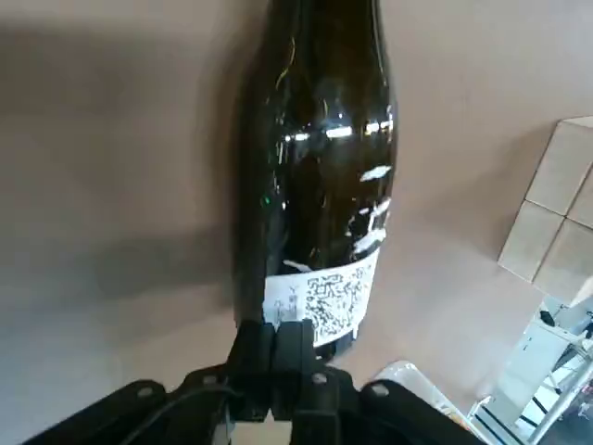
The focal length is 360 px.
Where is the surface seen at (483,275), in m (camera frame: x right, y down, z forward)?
(0.254, 0.068, 0.492)

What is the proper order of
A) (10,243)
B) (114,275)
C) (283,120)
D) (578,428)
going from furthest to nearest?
(578,428), (114,275), (10,243), (283,120)

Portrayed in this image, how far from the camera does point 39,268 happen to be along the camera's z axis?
0.18m

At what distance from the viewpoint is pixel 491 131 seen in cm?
33.5

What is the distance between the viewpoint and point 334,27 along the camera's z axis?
14.3 centimetres

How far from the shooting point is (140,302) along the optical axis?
225 millimetres

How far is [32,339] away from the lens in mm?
200

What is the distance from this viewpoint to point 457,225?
1.273 ft

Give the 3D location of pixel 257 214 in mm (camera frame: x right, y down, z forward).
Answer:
(-19, -5, 164)

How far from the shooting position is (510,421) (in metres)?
2.44

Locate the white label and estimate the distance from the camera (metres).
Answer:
(323, 295), 0.177 metres

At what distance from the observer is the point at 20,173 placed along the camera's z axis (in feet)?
0.52

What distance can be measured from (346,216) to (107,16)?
13.2cm

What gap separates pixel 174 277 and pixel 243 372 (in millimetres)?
137

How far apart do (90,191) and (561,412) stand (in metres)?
2.74

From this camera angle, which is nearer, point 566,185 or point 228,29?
point 228,29

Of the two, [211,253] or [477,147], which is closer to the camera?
[211,253]

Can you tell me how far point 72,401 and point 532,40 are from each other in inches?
17.66
